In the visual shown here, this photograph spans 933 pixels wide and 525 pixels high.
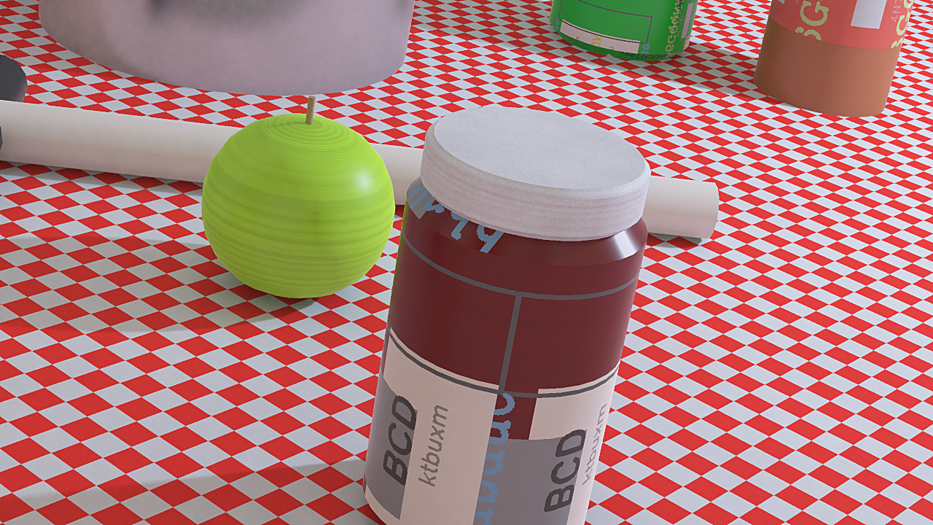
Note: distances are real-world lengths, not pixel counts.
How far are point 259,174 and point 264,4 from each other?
0.747 ft

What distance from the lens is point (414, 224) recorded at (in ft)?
1.512

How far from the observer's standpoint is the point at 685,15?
0.967 meters

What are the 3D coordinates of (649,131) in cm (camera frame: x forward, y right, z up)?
(86.1, 9.3, 6.7)

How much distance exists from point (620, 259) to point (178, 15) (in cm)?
40.4

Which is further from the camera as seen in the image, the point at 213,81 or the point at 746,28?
the point at 746,28

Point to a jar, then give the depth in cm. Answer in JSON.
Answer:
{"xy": [506, 320], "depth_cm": 45.1}

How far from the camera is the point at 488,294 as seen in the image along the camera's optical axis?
0.449 metres

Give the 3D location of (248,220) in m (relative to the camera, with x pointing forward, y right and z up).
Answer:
(0.592, -0.077, 0.015)

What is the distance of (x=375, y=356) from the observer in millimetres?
596

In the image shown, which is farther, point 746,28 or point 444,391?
point 746,28

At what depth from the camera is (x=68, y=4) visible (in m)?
0.827

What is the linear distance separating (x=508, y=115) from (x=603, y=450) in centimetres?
13.4

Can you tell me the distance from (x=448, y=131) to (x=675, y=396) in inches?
7.14

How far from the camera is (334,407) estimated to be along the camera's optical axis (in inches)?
22.05

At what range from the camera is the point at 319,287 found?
23.93 inches

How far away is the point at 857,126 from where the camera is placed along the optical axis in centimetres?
92.2

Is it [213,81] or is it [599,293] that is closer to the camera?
[599,293]
